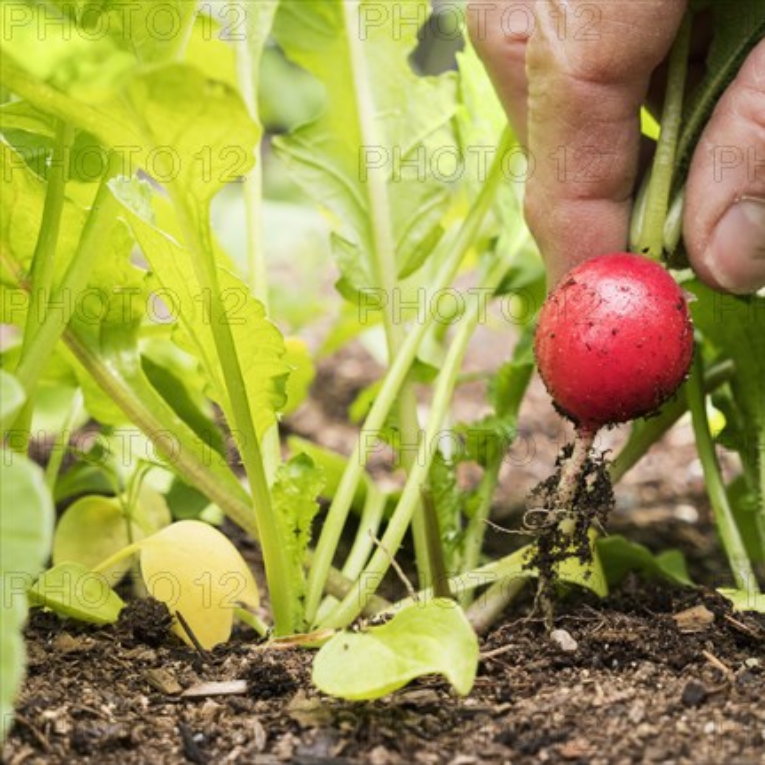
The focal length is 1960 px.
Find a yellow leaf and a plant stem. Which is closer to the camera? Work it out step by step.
Yellow leaf: pixel (197, 579), depth ≈ 32.6 cm
Plant stem: pixel (394, 386), depth ≈ 35.9 cm
Compare the depths: 32.6 < 35.9
Closer: yellow leaf
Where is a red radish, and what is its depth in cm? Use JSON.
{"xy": [613, 339], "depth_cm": 31.0}
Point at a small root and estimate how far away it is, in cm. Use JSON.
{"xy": [567, 515], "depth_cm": 32.7}
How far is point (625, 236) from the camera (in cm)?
33.3
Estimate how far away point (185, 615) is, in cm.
32.7
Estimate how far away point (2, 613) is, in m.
0.251
